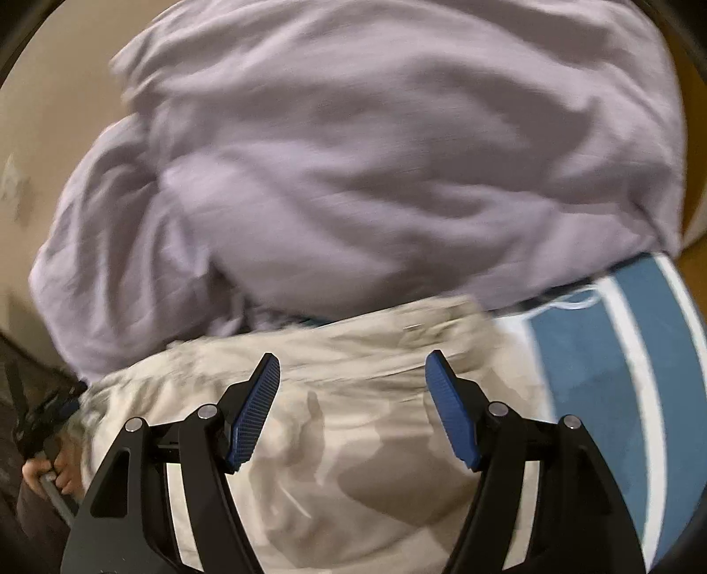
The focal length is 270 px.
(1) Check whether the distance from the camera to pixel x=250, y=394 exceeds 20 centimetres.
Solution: no
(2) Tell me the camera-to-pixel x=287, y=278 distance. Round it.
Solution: about 23 centimetres
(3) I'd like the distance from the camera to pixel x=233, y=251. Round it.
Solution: about 22 centimetres
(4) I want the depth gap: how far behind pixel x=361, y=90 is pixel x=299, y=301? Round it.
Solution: about 14 centimetres
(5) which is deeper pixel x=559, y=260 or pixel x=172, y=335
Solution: pixel x=172, y=335
